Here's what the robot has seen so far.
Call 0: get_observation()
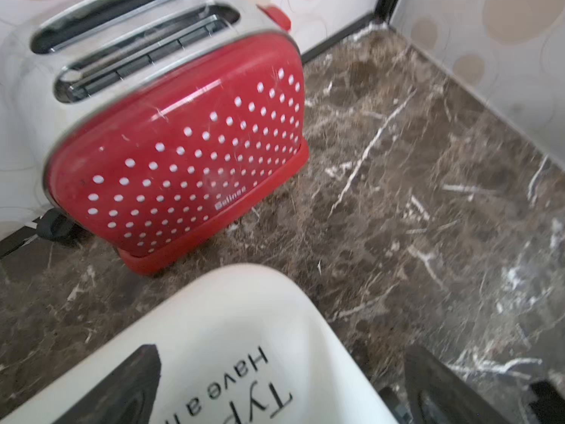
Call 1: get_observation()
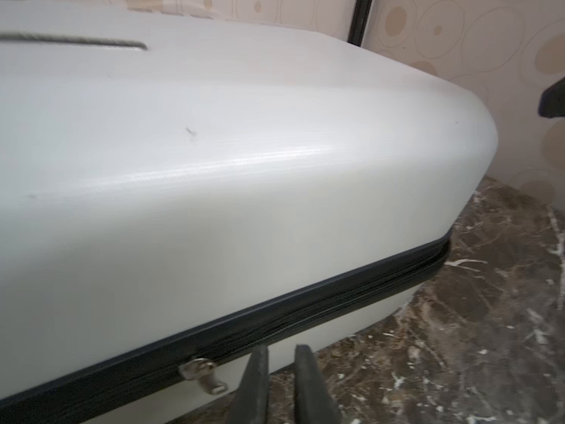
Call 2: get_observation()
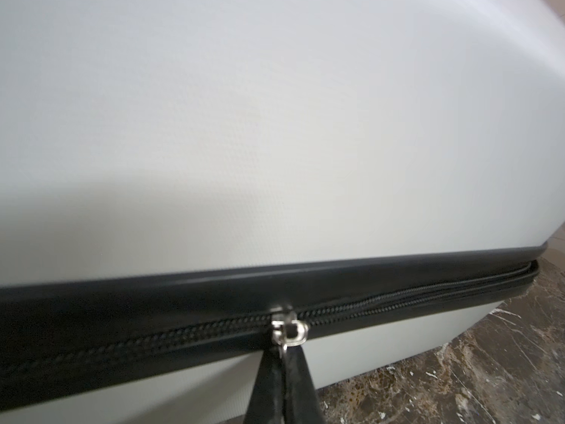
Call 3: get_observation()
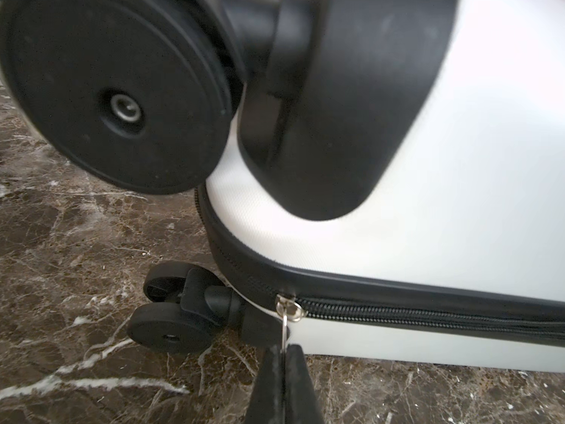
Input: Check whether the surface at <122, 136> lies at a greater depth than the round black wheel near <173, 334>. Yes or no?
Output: No.
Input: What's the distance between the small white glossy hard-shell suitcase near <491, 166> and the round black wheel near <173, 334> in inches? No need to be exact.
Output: 7 in.
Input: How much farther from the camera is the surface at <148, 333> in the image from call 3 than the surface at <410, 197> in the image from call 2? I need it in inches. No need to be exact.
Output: 3 in.
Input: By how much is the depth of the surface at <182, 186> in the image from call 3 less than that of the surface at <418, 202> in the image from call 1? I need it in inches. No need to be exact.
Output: 3 in.
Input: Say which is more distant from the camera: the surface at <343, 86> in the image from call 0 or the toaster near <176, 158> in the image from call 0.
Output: The surface at <343, 86> in the image from call 0.
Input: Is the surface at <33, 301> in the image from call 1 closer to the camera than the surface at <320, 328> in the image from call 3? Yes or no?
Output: Yes.
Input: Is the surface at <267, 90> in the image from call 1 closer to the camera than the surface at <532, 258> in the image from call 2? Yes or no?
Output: Yes.
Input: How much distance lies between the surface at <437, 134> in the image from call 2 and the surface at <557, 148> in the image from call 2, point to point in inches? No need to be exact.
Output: 3 in.
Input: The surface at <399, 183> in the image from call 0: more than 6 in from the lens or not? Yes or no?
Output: Yes.
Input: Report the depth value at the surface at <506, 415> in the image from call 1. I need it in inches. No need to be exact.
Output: 9 in.
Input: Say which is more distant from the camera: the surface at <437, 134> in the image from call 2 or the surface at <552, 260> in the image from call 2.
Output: The surface at <552, 260> in the image from call 2.
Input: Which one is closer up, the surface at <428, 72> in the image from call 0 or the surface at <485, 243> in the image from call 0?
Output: The surface at <485, 243> in the image from call 0.
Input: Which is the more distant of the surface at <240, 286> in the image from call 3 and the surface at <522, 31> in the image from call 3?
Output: The surface at <240, 286> in the image from call 3.
